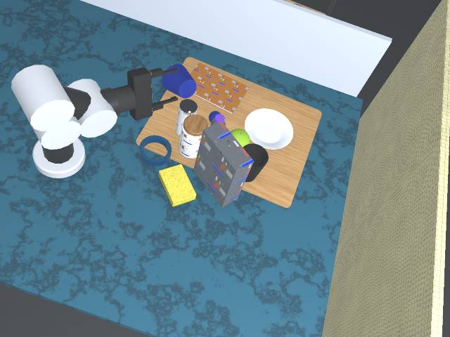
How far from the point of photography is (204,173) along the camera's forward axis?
142.3 cm

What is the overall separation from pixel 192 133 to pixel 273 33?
2.105ft

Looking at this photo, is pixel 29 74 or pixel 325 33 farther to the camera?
pixel 325 33

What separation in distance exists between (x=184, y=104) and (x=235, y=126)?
22.7cm

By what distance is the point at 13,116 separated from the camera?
4.806 feet

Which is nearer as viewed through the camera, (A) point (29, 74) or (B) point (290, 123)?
(A) point (29, 74)

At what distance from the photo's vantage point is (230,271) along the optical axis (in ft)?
4.38

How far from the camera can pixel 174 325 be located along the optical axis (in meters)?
1.23

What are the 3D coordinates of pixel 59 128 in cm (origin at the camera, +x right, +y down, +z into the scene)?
(-41.2, -10.1, 121.0)

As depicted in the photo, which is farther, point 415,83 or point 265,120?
point 265,120

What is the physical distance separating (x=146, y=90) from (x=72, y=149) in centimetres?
26.8

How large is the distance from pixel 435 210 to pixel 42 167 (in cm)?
101.0

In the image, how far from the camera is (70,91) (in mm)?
1216

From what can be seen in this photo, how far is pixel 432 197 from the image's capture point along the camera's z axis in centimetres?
100.4

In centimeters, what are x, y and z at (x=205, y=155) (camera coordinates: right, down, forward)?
(-5.4, -3.6, 135.9)

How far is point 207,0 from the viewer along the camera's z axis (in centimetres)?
177.1

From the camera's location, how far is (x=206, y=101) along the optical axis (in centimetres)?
162.5
